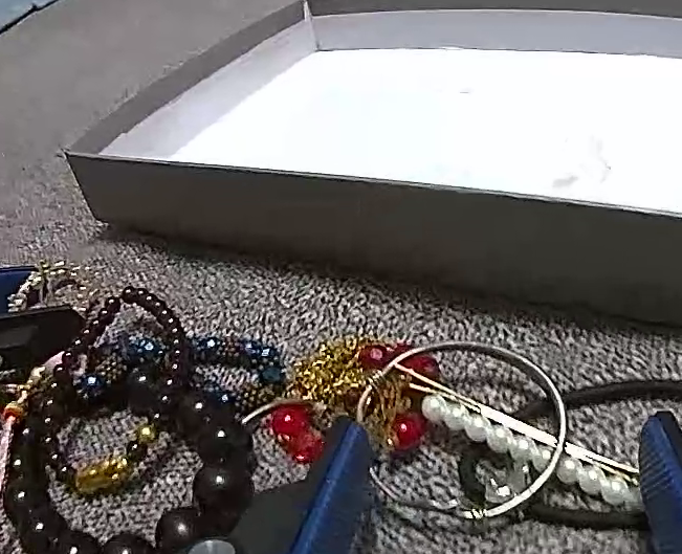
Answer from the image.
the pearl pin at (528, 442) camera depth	0.133 meters
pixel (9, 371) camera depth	0.189 meters
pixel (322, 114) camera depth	0.309 meters
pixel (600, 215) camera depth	0.142 meters
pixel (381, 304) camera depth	0.191 meters
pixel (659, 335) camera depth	0.151 meters
